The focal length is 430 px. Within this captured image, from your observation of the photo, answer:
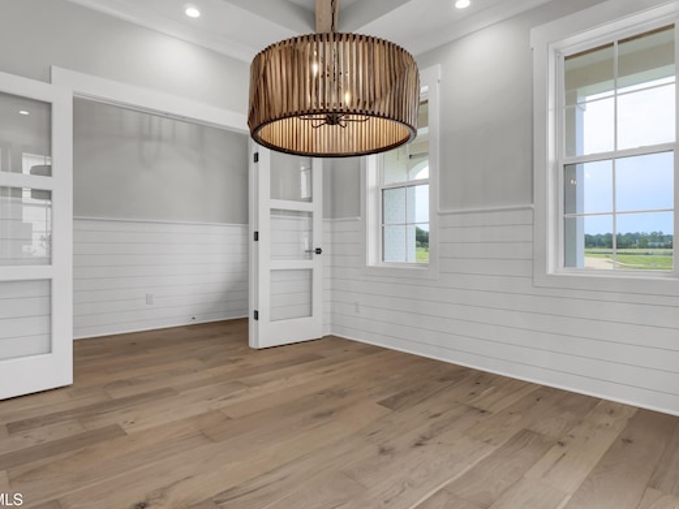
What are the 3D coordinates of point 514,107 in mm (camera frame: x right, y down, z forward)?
(1232, -1044, 3078)

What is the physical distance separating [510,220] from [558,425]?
1.39 metres

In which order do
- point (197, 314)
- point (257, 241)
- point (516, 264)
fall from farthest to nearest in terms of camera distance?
1. point (197, 314)
2. point (257, 241)
3. point (516, 264)

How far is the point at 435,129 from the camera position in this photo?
3.54 metres

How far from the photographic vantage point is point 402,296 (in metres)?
3.82

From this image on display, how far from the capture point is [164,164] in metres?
4.95

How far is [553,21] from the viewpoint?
2.89 meters

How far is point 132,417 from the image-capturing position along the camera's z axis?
90.6 inches

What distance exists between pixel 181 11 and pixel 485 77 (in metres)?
2.31

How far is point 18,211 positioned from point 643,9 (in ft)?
12.9

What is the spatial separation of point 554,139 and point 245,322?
384 cm

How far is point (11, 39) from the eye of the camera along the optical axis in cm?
258

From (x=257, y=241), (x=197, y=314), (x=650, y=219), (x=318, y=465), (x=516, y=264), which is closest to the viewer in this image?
(x=318, y=465)

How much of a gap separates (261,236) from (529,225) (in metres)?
2.18

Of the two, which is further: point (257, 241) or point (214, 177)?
point (214, 177)

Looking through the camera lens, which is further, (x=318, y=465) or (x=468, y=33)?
(x=468, y=33)

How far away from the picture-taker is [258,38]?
11.7ft

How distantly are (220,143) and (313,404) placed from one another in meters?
3.95

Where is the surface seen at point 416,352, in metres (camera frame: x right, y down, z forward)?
(0.65, 0.83, 3.70)

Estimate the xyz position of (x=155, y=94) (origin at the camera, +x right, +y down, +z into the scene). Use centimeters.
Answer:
(-139, -121, 319)

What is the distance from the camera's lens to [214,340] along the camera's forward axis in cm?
422

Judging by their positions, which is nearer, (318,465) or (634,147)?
(318,465)

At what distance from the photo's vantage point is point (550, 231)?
293 cm
